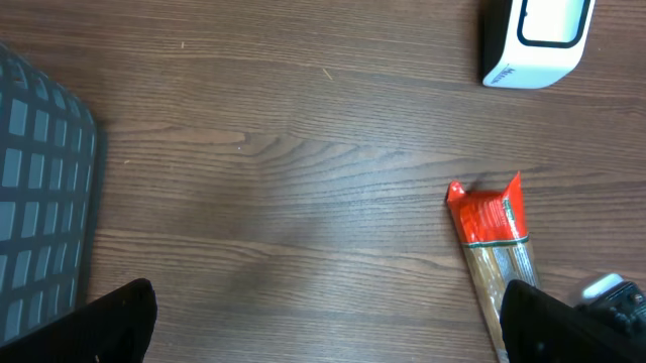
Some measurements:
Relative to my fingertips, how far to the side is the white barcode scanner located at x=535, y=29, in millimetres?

Right: 224 millimetres.

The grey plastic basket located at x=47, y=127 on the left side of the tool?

Yes.

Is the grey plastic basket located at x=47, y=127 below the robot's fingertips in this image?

No.

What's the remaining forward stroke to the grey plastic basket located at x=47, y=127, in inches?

7.4 inches.

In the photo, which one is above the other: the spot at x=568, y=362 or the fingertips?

The fingertips.

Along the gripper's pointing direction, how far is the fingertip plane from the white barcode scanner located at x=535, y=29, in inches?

12.3 inches.

